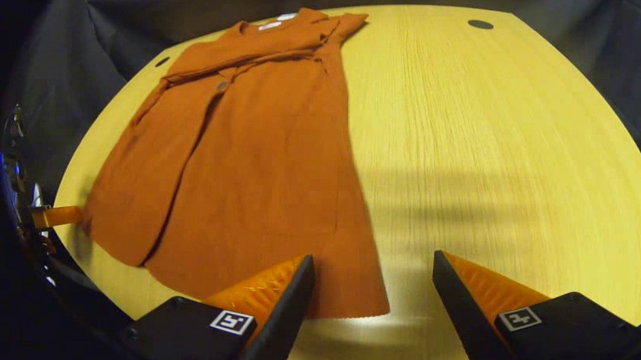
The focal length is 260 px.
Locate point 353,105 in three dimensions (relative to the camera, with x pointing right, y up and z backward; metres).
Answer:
(0.035, 0.093, -0.263)

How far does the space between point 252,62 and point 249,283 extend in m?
0.357

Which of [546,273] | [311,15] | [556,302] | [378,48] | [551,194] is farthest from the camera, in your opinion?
[311,15]

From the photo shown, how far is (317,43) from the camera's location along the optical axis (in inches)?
12.59

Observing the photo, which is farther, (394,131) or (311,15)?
(311,15)

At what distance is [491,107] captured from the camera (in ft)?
0.706

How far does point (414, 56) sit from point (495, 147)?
0.671ft

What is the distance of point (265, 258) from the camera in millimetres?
183

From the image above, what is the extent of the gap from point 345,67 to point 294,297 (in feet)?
1.041

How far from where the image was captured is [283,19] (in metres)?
0.478

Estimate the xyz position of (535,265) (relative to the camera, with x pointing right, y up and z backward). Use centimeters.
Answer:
(15.2, -8.1, -12.4)

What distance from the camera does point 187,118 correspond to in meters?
0.305

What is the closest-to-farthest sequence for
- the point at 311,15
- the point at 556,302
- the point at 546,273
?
the point at 556,302 → the point at 546,273 → the point at 311,15

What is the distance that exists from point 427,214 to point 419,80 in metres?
0.194

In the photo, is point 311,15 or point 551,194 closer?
point 551,194

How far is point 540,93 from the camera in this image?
207mm

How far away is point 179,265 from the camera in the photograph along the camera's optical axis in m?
0.193

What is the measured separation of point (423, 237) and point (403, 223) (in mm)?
19

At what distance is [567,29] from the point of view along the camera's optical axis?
290 mm

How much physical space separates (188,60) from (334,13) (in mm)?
358

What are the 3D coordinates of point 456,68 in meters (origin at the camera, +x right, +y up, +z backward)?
(0.177, 0.169, -0.266)

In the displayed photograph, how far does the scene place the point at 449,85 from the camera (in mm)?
249
